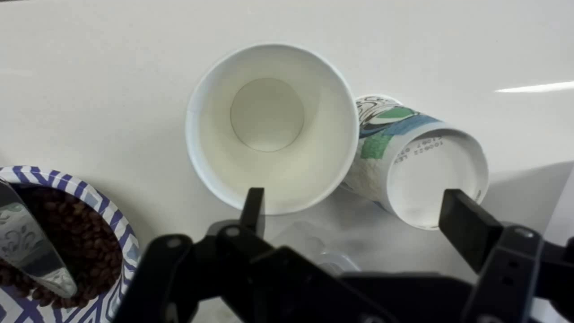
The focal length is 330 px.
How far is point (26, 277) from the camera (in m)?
0.279
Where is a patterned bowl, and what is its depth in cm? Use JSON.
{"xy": [54, 178], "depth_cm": 23.5}
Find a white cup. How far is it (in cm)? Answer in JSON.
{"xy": [271, 126], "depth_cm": 27.6}
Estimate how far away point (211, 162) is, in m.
0.182
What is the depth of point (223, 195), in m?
0.169
